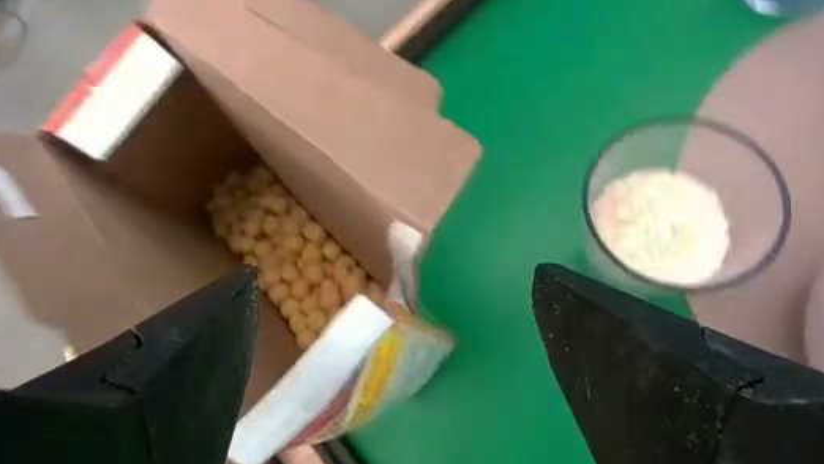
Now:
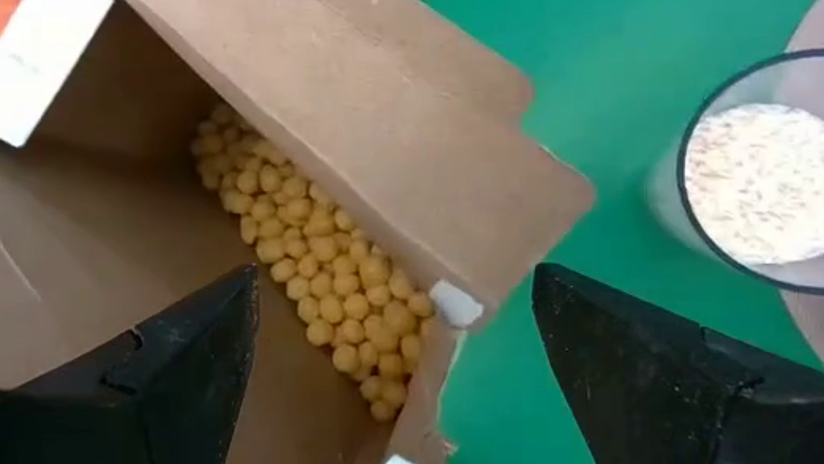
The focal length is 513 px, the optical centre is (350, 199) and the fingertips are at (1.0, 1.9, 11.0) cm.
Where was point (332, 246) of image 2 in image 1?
[319, 272]
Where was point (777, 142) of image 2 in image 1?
[666, 196]
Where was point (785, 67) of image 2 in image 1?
[654, 132]
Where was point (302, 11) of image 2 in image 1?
[313, 63]
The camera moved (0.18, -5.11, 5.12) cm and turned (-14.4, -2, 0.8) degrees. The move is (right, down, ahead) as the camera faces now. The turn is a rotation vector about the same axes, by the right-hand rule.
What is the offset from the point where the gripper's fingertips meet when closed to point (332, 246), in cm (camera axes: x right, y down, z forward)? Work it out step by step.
In image 1: (319, 272)
Lens distortion: small
Without the rotation = (319, 272) rotated by (14.4, 2, -0.8) degrees = (337, 143)
Parallax in y = 143 − 246 = -103 px
Pixels from centre = 143 − 199 = -56 px
Depth = (focal length × move down − pixels from centre × move ahead) ÷ parallax = (513 × (-5.11) − (-56) × 5.12) ÷ (-103) = (-2621.43 − (-286.72)) ÷ (-103) = -2334.71 ÷ (-103) = 22.7 cm
Right of the camera = (x − centre x) × depth ÷ focal length = (332 − 350) × 22.7 ÷ 513 = -0.8 cm
Down from the camera = (y − centre y) × depth ÷ focal length = (246 − 199) × 22.7 ÷ 513 = 2.1 cm
From the fingertips = (right, down, depth) − fingertips = (-0.8, 2.1, 22.7) − (1.0, 1.9, 11.0) = (-1.8, 0.2, 11.7) cm
Between the fingers? no
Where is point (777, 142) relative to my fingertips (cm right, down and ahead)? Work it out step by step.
In image 1: (666, 196)
Lens distortion: small
Without the rotation = (666, 196) rotated by (14.4, 2, -0.8) degrees = (702, 58)
Parallax in y = 58 − 142 = -84 px
Pixels from centre = 58 − 199 = -141 px
Depth = (focal length × move down − pixels from centre × move ahead) ÷ parallax = (513 × (-5.11) − (-141) × 5.12) ÷ (-84) = (-2621.43 − (-721.92)) ÷ (-84) = -1899.51 ÷ (-84) = 22.6 cm
Right of the camera ≈ 19.1 cm
Down from the camera ≈ -2.5 cm
From the fingertips = (right, down, depth) − fingertips = (19.1, -2.5, 22.6) − (1.0, 1.9, 11.0) = (18.1, -4.4, 11.6) cm
Between the fingers? no
